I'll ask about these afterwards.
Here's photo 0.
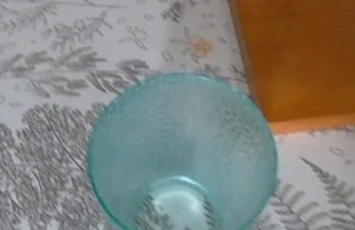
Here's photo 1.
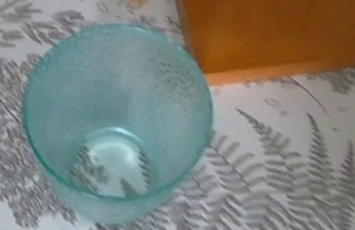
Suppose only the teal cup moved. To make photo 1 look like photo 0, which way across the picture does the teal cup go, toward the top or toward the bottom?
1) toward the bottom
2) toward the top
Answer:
1
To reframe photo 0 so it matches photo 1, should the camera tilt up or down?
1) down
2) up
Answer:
1
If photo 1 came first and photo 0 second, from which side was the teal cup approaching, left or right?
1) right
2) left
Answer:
2
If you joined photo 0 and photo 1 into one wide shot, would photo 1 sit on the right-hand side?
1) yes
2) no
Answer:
1
